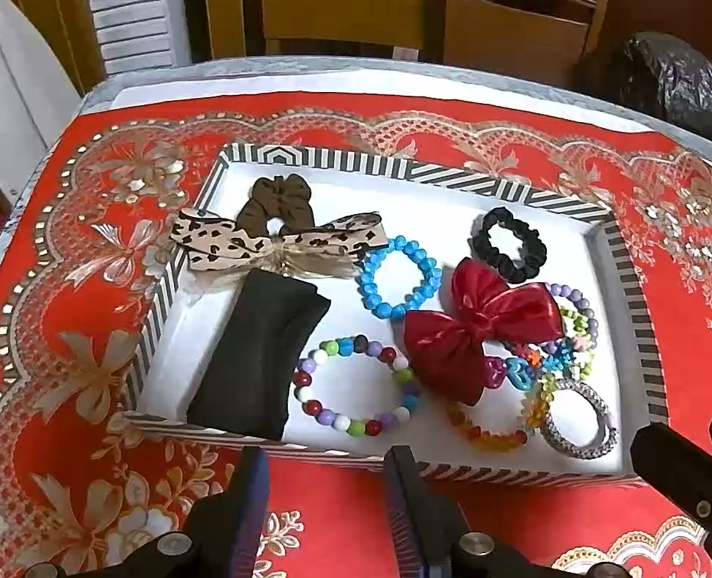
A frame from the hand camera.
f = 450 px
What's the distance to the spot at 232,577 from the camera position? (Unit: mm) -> 69 millimeters
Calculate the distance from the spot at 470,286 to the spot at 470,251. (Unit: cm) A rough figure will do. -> 5 centimeters
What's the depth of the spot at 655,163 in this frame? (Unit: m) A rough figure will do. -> 0.48 meters
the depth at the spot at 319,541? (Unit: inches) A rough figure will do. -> 8 inches
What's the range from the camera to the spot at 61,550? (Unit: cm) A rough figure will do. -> 18 centimeters
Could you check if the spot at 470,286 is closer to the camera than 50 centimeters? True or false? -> true
